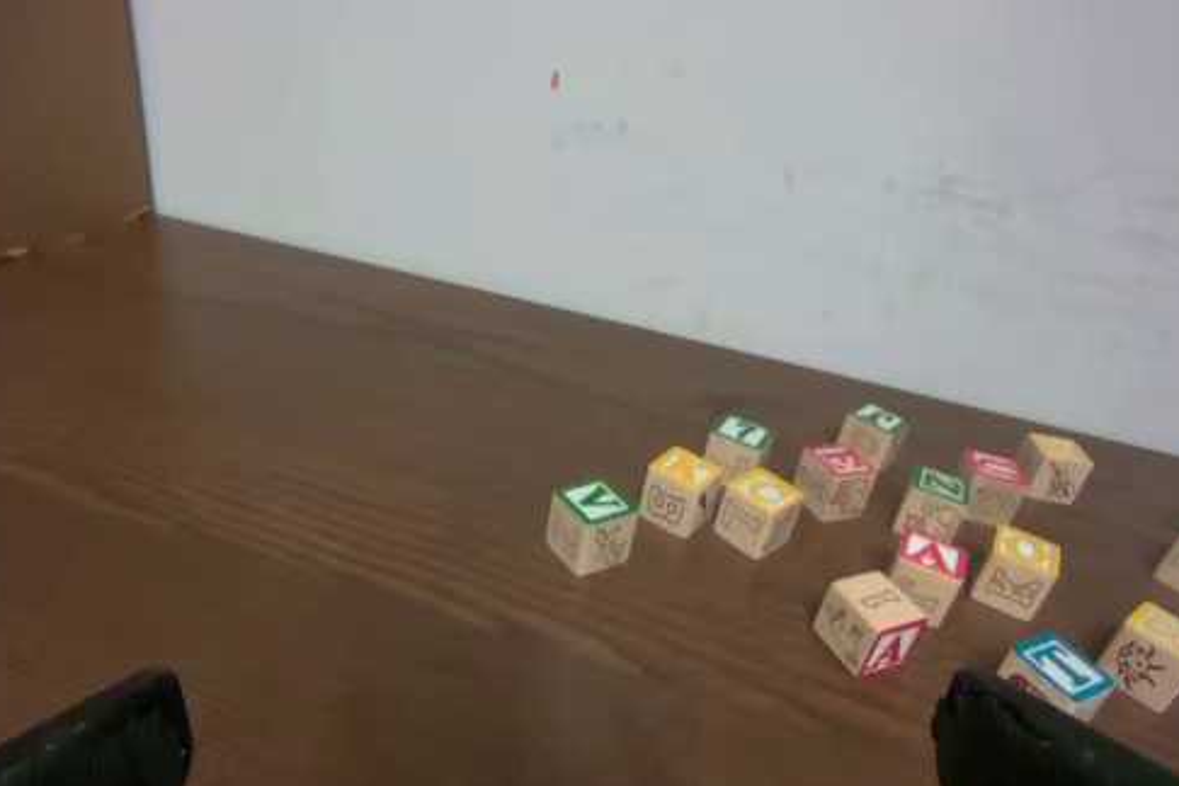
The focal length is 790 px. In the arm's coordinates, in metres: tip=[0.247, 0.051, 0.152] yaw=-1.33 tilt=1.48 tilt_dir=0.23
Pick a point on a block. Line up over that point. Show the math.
Block: at (1158, 653)
Going straight down, the gripper lands: below the picture
Gap right in the picture ~ 0.281 m
Gap up in the picture ~ 0.174 m
Picture right, in the arm's axes = (cos(yaw), sin(yaw)) = (cos(-1.33), sin(-1.33)) = (0.238, -0.971)
Picture up, in the arm's axes = (-sin(yaw), cos(yaw)) = (0.971, 0.238)
Move = gap right * picture right + gap up * picture up = 0.281 * (0.238, -0.971) + 0.174 * (0.971, 0.238) = (0.236, -0.231) m
New position = tip + move = (0.247, 0.051) + (0.236, -0.231) = (0.483, -0.180) m
Length of the move = sqrt(0.236**2 + (-0.231)**2) = 0.330 m
Lined up before moving (within 0.02 m)? 0.330 >= 0.02, so no
